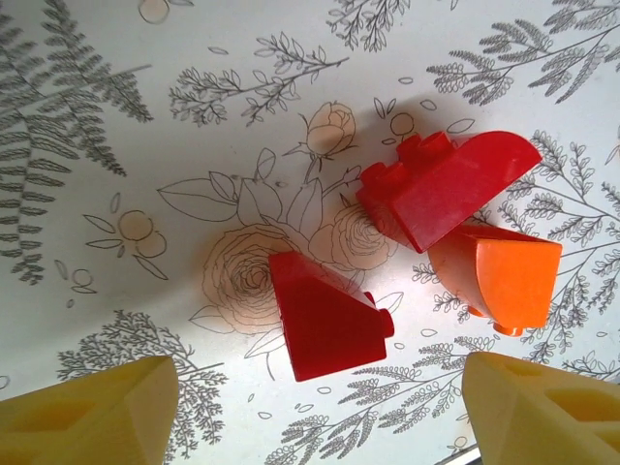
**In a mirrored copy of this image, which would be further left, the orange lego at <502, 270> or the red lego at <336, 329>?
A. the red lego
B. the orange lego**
B. the orange lego

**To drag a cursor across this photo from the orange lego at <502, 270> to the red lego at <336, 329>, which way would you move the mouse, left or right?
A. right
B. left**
B. left

